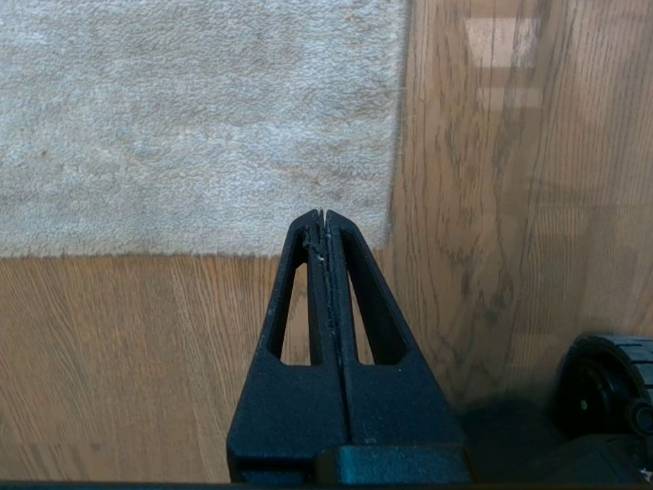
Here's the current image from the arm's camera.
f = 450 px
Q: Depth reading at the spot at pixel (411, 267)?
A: 49.7 centimetres
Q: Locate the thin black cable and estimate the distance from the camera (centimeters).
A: There isn't a thin black cable in this view.
